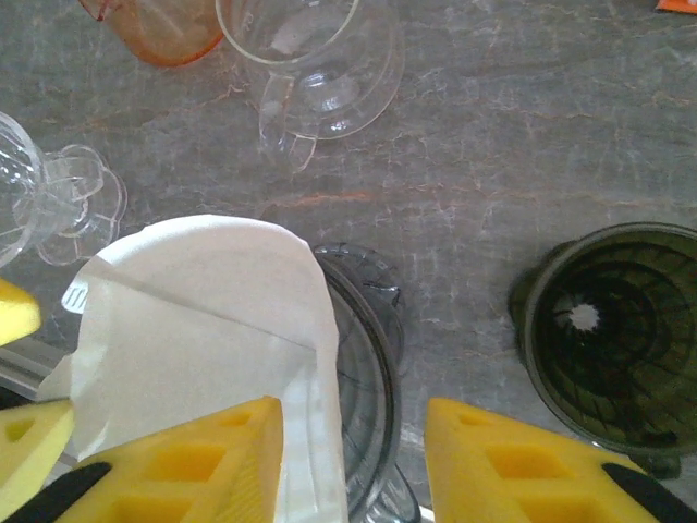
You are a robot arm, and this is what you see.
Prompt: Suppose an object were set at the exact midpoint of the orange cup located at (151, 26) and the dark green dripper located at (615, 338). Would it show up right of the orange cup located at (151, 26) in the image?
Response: Yes.

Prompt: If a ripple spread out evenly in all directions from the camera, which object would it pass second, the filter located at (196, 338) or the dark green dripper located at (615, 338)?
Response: The dark green dripper.

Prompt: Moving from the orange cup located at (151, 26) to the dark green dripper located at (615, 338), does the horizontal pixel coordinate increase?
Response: Yes.

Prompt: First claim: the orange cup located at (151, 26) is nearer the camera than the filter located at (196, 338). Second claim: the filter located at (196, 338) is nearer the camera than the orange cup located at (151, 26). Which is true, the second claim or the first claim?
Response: The second claim.

